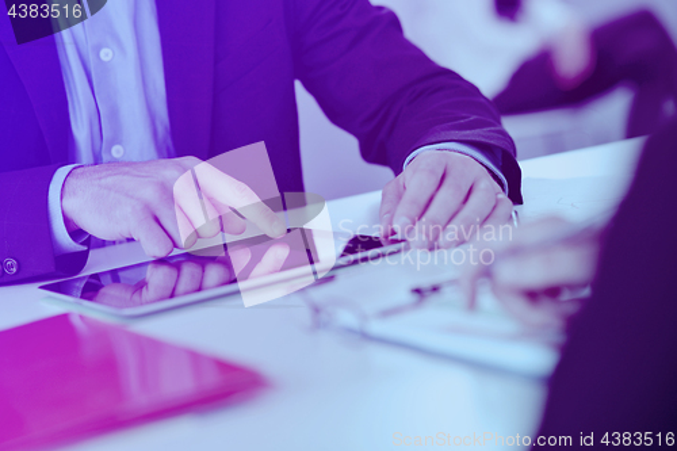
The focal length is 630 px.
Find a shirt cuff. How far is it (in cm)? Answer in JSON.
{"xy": [465, 152], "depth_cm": 54.2}
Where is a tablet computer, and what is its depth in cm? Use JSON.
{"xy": [211, 275], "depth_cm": 41.7}
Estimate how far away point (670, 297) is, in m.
0.22
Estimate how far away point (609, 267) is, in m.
0.22
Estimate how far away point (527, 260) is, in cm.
26.4
